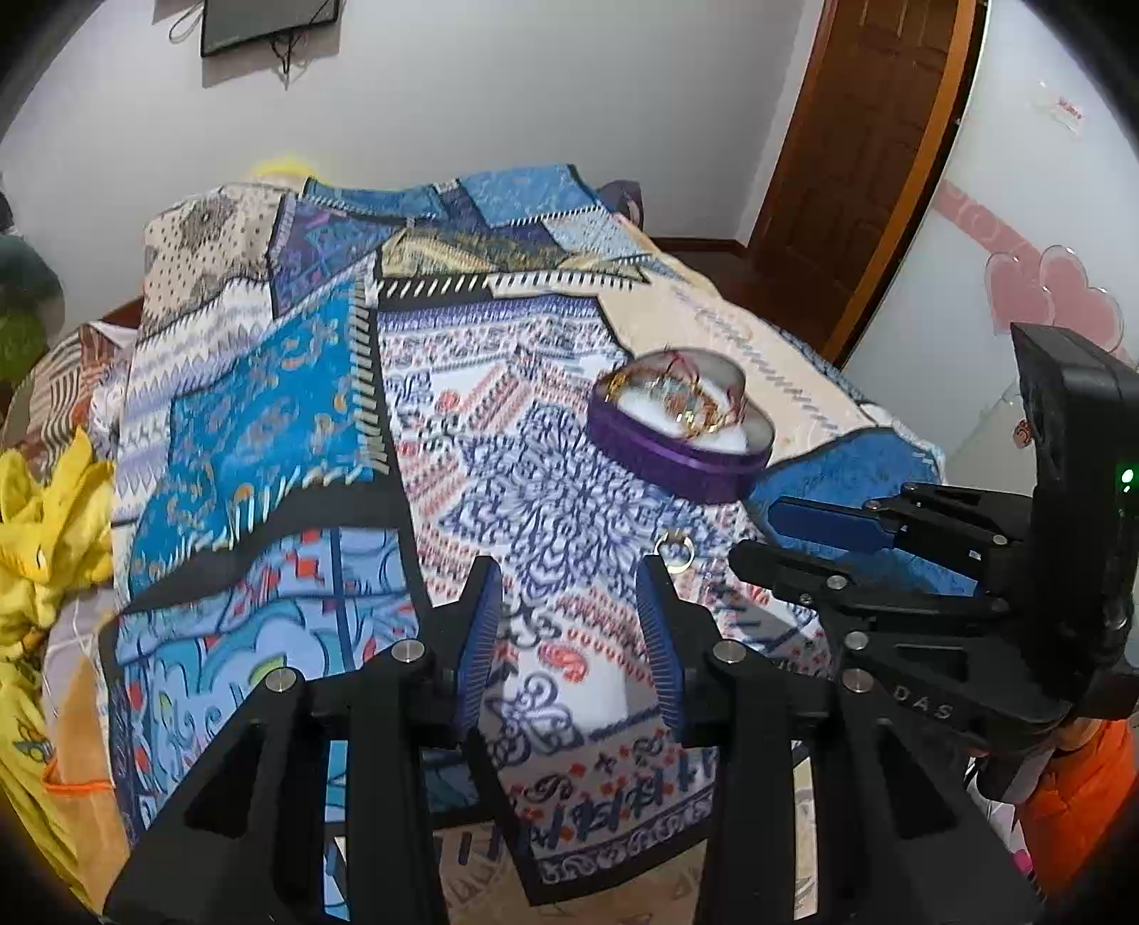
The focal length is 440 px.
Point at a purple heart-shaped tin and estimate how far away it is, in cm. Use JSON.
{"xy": [677, 463], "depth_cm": 21.2}
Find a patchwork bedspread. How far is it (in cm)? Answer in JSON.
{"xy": [285, 399], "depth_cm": 20.6}
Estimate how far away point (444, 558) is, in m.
0.169
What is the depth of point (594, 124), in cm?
123.4
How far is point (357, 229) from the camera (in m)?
0.466
